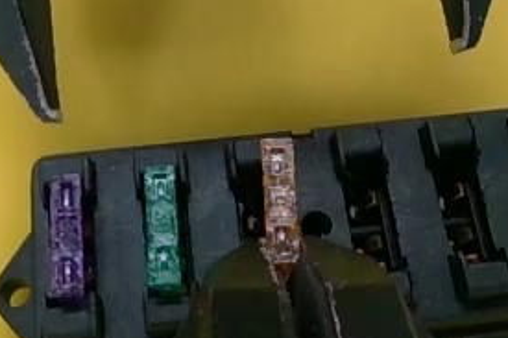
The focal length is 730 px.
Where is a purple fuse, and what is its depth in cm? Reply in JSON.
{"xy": [67, 257], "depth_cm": 10.7}
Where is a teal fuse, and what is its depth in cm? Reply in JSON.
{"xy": [163, 239], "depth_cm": 11.0}
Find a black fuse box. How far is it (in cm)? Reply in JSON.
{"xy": [470, 204], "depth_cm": 11.6}
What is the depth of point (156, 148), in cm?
11.7
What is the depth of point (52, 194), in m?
0.112
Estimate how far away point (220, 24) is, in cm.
15.9
